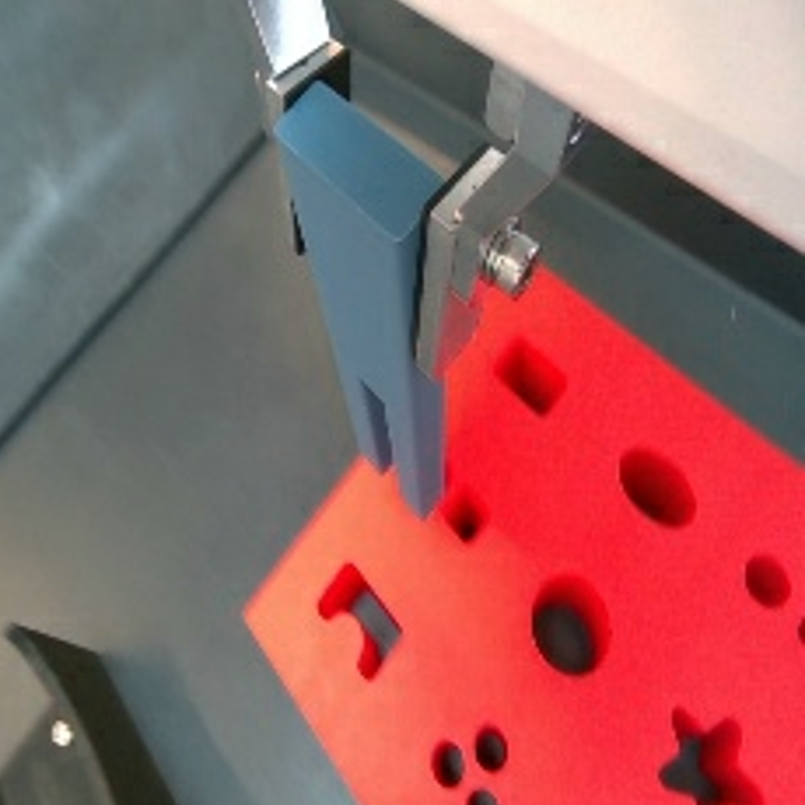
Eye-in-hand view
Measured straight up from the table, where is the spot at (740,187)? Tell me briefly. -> The spot at (740,187) is 27.2 cm above the table.
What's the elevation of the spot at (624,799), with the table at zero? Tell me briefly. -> The spot at (624,799) is 5.1 cm above the table.
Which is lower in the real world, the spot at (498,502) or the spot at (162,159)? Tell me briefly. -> Of the spot at (498,502) and the spot at (162,159), the spot at (162,159) is lower.
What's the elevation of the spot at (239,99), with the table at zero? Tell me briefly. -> The spot at (239,99) is 2.1 cm above the table.
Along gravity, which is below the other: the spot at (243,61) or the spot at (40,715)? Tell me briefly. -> The one that's lower is the spot at (40,715).
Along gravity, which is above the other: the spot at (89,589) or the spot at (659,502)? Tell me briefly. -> Of the spot at (89,589) and the spot at (659,502), the spot at (659,502) is higher.
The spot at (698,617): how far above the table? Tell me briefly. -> Measured up from the table, the spot at (698,617) is at 5.0 cm.
